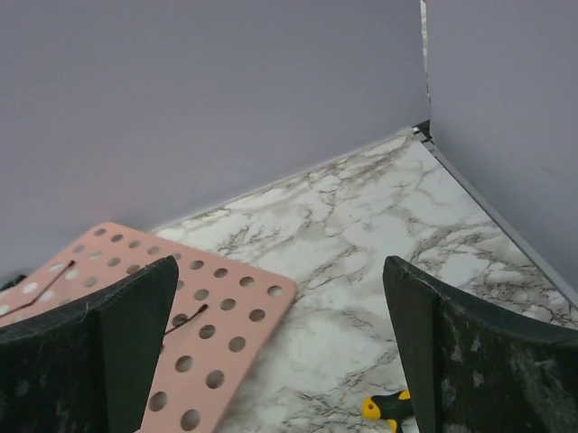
In the real scene, the spot at (451, 224) and the spot at (393, 381) are separated by 21.7 centimeters, point to point.
The depth of the spot at (382, 128) is 61.8 centimeters.
The range from the camera to the spot at (451, 224) is 46.1 centimeters.
Out of the spot at (393, 381) and the spot at (203, 31), closest to the camera is the spot at (393, 381).
Along the camera's viewing axis, the spot at (548, 66) is 31.4 centimeters out.
The 3D distance between the spot at (203, 31) and the spot at (382, 128) comes to 32.9 centimeters.
The image puts the spot at (521, 301) at a depth of 37.1 centimeters.
The scene depth at the spot at (149, 205) is 61.5 centimeters.
